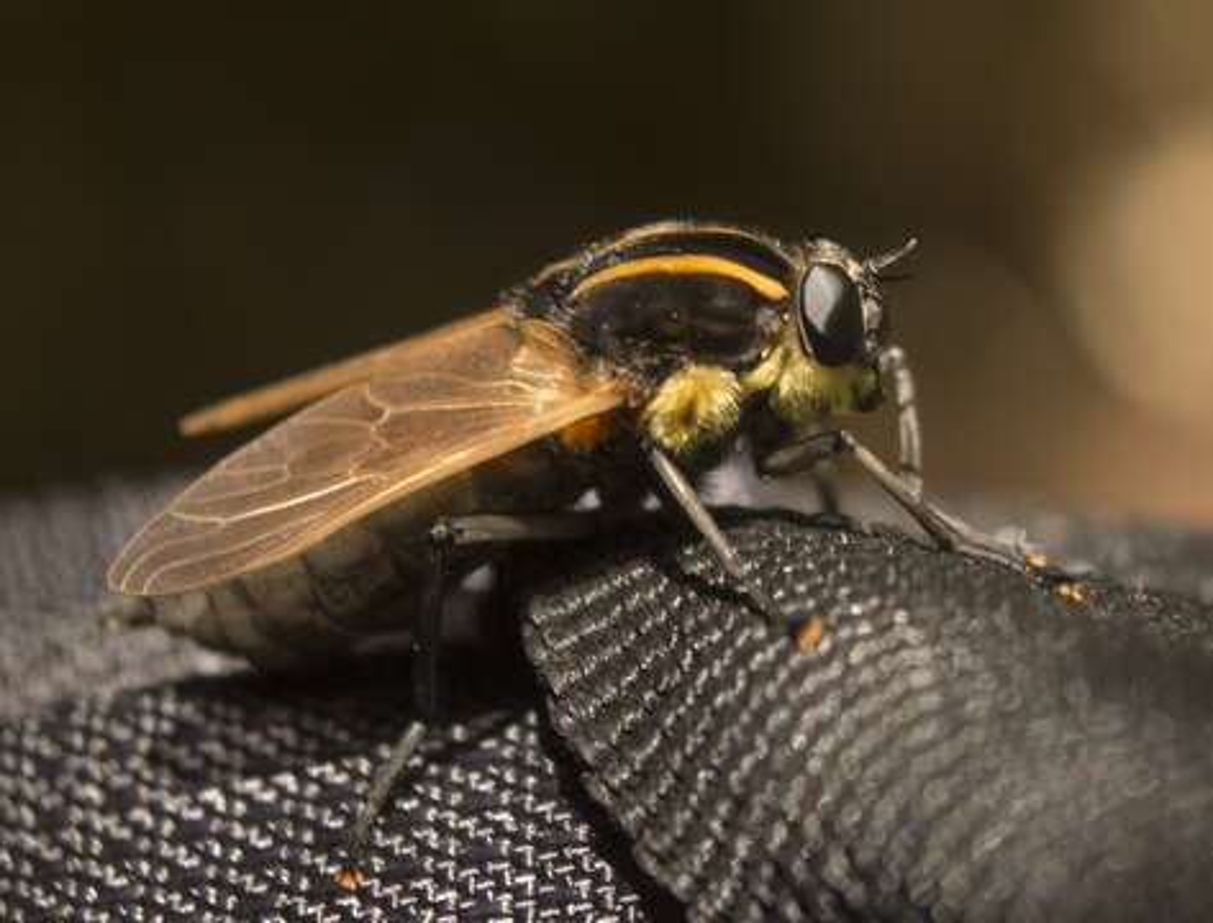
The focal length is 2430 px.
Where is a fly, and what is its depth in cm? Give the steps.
Location: (532, 444)
Opposite edges: (116, 590), (886, 314)
Size in the image = √((886 - 116)² + (590 - 314)²) = 818 px
Real size ≈ 1.9 cm
Depth = focal length × real size / size in the image = 2430 × 1.9 / 818 = 5.6 cm
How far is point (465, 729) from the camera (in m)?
0.053
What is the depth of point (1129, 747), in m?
0.043
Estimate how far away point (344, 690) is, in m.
0.057
